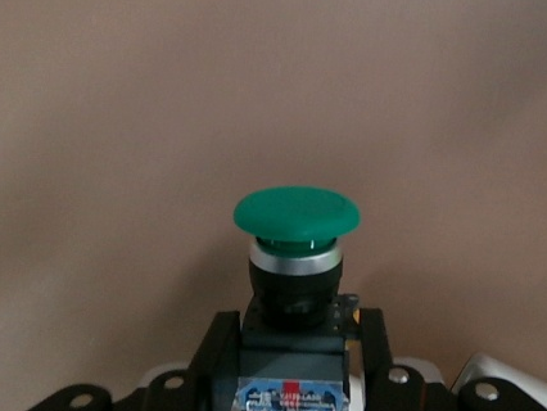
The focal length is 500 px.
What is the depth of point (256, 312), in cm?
16.2
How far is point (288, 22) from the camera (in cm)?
33.6
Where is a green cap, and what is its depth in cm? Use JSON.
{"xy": [297, 222], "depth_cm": 14.7}
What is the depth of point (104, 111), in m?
0.348
